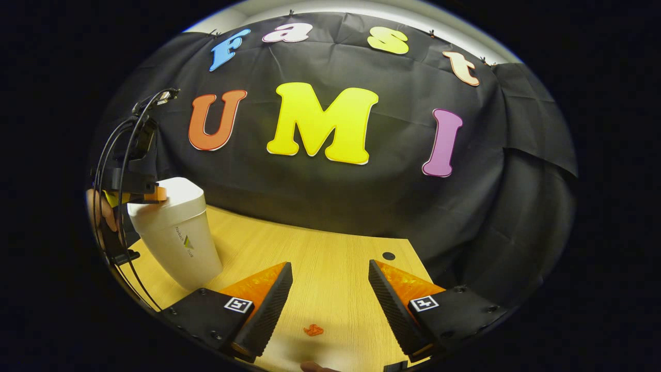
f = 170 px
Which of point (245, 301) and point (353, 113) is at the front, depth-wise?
point (245, 301)
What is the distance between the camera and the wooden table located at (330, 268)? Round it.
0.50 m
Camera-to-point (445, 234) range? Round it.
0.66 m
